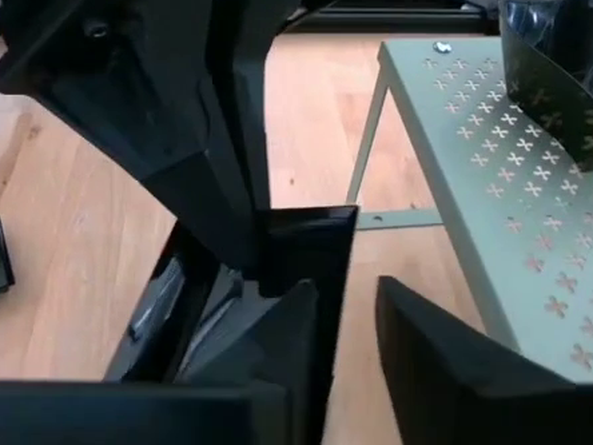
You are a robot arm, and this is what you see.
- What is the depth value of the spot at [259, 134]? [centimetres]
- It's 13.1 centimeters away.
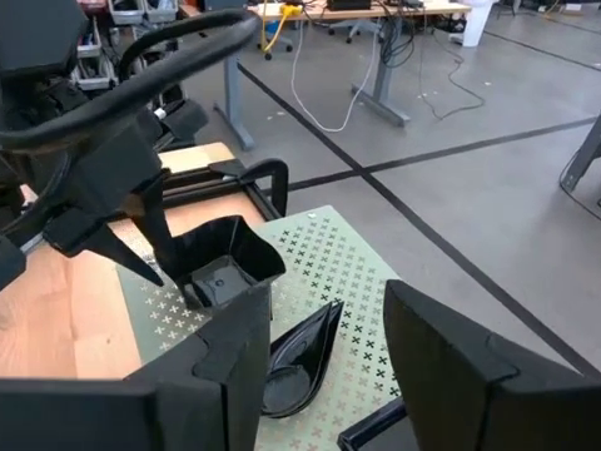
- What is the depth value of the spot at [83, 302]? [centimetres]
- It's 50.5 centimeters away.
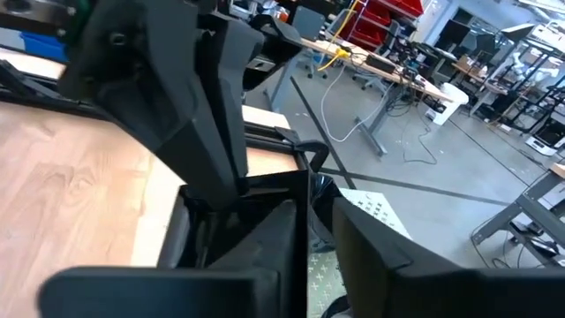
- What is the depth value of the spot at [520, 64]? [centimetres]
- It's 518.9 centimeters away.
